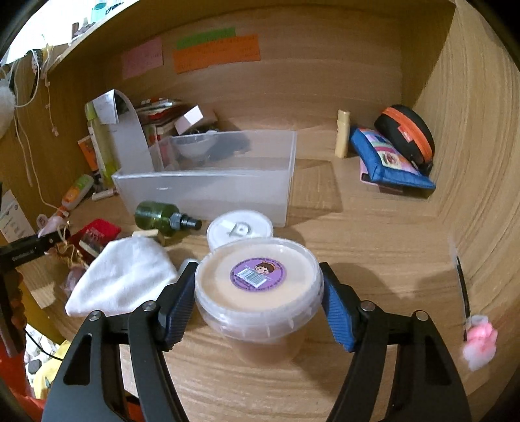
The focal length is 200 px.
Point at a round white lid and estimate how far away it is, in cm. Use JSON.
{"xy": [239, 224], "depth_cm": 20.1}
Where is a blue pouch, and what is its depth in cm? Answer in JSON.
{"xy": [387, 167], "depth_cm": 24.4}
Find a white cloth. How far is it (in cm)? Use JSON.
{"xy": [132, 270], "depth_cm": 14.7}
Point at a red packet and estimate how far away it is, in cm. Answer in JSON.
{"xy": [94, 236], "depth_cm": 20.1}
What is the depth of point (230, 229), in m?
0.198
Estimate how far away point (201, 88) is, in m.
0.388
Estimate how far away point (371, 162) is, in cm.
25.8
